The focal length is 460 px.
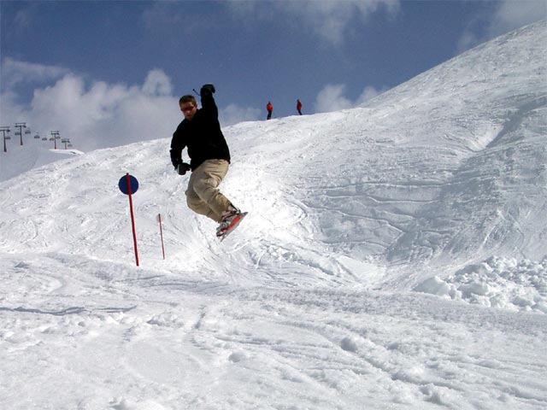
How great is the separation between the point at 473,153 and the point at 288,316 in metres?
10.9

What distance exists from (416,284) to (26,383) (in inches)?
252

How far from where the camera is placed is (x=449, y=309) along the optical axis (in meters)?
3.71

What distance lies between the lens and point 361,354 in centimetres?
298

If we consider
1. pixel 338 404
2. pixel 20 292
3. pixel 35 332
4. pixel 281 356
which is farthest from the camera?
pixel 20 292

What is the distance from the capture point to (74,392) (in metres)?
2.45

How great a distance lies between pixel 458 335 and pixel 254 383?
1.53 metres

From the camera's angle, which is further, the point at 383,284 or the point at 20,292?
the point at 383,284

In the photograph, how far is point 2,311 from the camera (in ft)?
15.6

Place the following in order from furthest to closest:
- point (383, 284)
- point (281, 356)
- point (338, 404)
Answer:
point (383, 284) > point (281, 356) > point (338, 404)

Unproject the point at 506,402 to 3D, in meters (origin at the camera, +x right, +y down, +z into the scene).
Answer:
(1.14, 0.97, 2.24)

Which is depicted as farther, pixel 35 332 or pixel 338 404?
pixel 35 332

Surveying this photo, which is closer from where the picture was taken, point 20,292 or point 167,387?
point 167,387

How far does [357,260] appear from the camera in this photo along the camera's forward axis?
10.4 meters

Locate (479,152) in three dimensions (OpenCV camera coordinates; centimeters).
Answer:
(586, -149, 1298)

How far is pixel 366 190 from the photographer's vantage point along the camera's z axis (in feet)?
42.8

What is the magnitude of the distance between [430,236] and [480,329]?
713cm

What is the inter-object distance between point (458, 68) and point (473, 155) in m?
18.4

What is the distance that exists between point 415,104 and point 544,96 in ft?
21.3

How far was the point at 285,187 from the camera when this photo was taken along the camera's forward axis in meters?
15.4

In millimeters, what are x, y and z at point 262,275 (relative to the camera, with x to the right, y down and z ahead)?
(-234, 1542, 9992)

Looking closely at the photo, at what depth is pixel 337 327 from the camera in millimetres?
3594

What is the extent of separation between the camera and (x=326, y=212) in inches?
511
